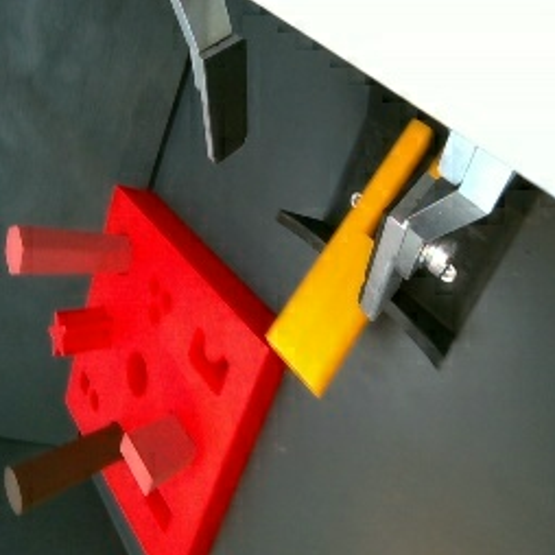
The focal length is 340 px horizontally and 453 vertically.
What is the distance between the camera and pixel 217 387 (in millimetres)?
303

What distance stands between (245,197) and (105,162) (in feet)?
0.571

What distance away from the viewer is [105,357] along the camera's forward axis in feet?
1.250

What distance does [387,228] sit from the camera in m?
0.113

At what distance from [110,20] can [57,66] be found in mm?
65

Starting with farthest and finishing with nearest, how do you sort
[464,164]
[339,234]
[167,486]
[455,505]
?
[167,486], [455,505], [339,234], [464,164]

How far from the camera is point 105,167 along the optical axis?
1.261ft

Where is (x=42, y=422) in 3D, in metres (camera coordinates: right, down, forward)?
(-0.336, 0.156, 0.477)

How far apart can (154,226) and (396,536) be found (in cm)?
29.3

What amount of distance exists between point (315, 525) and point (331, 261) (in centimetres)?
19.6

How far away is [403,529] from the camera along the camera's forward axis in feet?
0.858

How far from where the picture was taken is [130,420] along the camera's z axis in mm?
359

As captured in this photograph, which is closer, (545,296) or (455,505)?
(545,296)

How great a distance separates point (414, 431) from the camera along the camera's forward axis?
0.257m

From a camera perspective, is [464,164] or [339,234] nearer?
[464,164]

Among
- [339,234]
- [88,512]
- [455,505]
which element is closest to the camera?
[339,234]

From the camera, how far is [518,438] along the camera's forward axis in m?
0.223

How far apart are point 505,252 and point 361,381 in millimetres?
123

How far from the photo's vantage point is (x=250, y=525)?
13.32 inches

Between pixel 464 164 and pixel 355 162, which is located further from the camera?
pixel 355 162

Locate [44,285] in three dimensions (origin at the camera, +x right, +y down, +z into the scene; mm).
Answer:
(-288, 7, 414)

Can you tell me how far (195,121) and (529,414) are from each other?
35.1 cm

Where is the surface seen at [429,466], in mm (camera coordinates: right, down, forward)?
(112, 104, 251)
